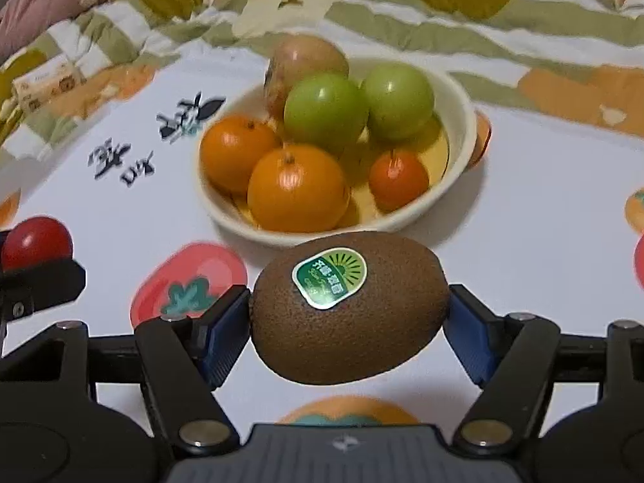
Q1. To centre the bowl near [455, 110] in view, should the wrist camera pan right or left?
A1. Right

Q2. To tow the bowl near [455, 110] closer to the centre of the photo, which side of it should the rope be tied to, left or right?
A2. Left

